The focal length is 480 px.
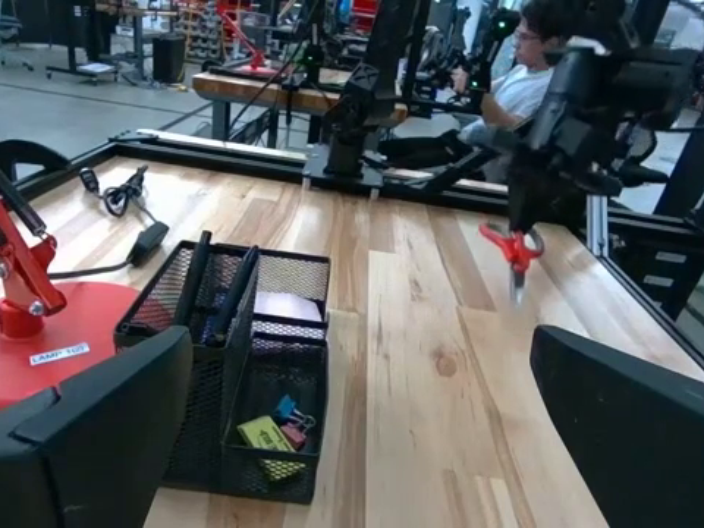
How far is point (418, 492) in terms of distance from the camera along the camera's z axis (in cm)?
28.9

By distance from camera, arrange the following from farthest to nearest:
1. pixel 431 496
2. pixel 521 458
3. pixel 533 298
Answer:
pixel 533 298
pixel 521 458
pixel 431 496

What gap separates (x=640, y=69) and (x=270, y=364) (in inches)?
16.24

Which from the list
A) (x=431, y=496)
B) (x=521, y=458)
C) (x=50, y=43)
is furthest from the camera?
(x=50, y=43)

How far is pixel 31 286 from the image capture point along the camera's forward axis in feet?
0.915

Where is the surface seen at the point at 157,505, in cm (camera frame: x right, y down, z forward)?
(-10.6, 13.2, 25.1)

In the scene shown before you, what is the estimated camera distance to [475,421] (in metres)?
0.350

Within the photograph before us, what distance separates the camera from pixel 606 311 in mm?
538

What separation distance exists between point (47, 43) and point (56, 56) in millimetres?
137

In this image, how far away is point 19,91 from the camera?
3831mm

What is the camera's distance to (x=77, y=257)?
1.517 ft

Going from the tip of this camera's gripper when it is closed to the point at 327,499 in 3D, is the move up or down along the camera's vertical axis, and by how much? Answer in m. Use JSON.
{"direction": "down", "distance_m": 0.117}

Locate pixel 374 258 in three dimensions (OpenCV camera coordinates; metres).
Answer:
(0.026, -0.006, 0.566)

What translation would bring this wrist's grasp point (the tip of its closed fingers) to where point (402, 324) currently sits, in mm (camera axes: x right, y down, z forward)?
(42, 37, 339)

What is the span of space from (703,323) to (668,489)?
2.617m

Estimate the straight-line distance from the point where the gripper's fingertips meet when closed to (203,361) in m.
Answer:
0.144

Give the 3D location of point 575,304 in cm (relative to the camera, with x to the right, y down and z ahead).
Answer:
(24.9, 4.5, 54.1)

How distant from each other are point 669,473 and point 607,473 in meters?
0.014

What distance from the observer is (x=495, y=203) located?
2.544 ft

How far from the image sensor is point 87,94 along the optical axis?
4039 millimetres

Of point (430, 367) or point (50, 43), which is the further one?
point (50, 43)

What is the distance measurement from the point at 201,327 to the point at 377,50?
545mm

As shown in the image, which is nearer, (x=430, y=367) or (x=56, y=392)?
(x=56, y=392)

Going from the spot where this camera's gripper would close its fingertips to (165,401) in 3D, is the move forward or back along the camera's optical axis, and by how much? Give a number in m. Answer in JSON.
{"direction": "back", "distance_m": 0.021}

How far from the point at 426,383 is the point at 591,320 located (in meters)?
0.241

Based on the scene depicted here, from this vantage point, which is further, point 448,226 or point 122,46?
point 122,46

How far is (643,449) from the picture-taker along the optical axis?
7.8 centimetres
